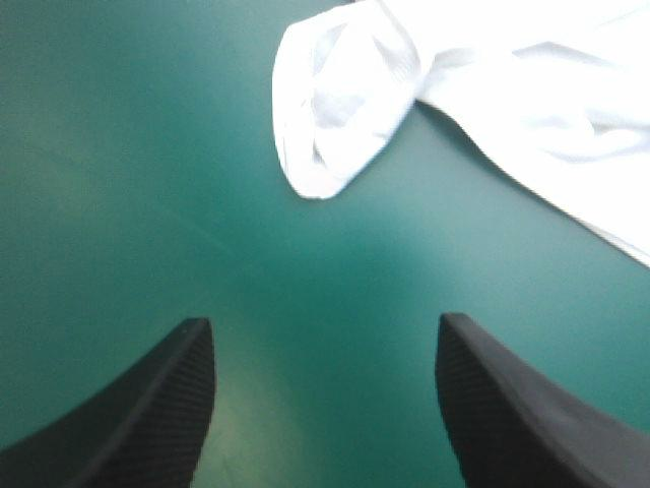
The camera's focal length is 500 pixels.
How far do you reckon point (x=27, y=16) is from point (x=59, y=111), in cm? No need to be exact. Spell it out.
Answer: six centimetres
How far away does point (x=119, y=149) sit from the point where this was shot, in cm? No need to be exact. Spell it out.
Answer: twenty-nine centimetres
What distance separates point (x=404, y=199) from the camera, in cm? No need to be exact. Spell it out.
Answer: twenty-seven centimetres
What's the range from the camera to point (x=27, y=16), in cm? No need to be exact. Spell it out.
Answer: twenty-nine centimetres
